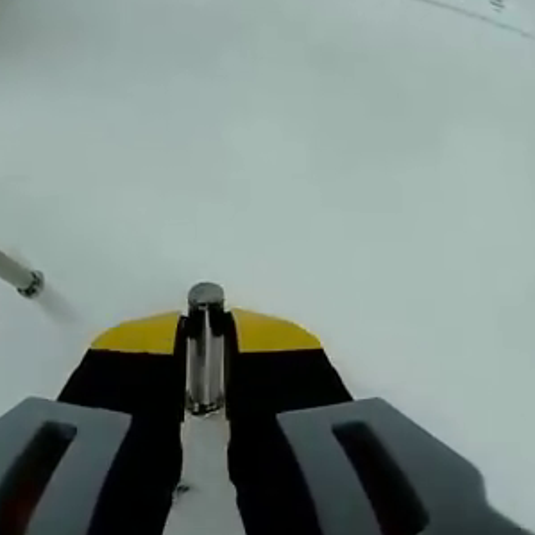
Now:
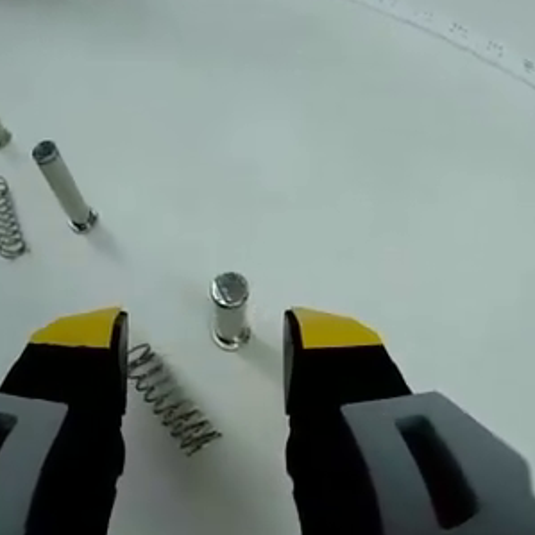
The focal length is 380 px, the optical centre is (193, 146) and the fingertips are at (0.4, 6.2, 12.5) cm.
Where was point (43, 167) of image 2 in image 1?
out of view
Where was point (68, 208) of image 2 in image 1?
[10, 278]
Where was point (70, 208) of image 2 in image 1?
[11, 277]
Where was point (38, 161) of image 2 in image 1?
out of view
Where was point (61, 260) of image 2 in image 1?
[17, 325]
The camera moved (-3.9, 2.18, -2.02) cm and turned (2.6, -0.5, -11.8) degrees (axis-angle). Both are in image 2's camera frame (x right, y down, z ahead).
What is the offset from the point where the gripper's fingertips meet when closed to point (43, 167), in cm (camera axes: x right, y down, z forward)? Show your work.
Same point in image 1: out of view, so can't triangulate
Depth by eye ≈ 15.7 cm
Right of the camera ≈ -6.5 cm
Down from the camera ≈ 0.9 cm
From the fingertips = (right, down, depth) - fingertips = (-6.5, 0.9, 15.7) - (0.4, 6.2, 12.5) = (-6.9, -5.3, 3.2) cm
Between the fingers? no
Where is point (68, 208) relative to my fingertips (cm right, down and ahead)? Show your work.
Same point in image 1: (10, 278)
Lens distortion: too large to triangulate
Depth by eye ≈ 18.2 cm
Right of the camera ≈ -6.3 cm
Down from the camera ≈ 3.1 cm
From the fingertips = (right, down, depth) - fingertips = (-6.3, 3.1, 18.2) - (0.4, 6.2, 12.5) = (-6.7, -3.1, 5.7) cm
Between the fingers? no
